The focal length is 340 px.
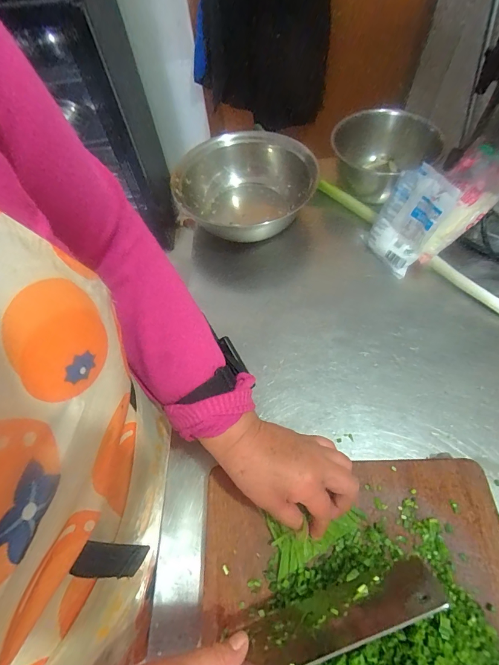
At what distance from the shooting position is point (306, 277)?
0.612m

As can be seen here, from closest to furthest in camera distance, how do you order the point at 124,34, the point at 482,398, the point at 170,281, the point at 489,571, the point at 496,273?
the point at 170,281 < the point at 489,571 < the point at 482,398 < the point at 496,273 < the point at 124,34

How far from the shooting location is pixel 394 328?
53.3 cm

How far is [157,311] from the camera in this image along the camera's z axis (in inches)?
11.99

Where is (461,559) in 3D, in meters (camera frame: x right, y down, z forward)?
(0.221, 0.237, 0.352)

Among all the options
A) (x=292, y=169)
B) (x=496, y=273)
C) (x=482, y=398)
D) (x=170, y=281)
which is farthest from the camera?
(x=292, y=169)

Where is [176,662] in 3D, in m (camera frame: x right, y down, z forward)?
(-0.052, 0.232, 0.238)

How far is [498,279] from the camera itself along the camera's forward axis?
0.584 m

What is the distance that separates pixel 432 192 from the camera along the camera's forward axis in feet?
1.662

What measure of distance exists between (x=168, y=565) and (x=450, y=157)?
79.3cm

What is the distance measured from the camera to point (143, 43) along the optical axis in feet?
4.138

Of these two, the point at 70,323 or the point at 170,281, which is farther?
the point at 170,281

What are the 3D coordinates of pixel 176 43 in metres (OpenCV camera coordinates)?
(-0.266, -1.057, 1.237)

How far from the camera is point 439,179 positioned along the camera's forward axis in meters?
0.498

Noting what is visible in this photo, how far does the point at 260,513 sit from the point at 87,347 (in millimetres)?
302

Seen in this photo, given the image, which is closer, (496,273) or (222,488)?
(222,488)

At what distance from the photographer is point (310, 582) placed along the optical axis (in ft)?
1.121

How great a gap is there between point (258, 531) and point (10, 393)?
0.330 meters

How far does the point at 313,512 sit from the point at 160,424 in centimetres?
18.1

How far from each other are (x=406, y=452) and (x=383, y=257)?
327mm

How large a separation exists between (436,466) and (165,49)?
5.175ft

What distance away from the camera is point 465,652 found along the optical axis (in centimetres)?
29.9

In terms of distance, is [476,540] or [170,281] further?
[476,540]
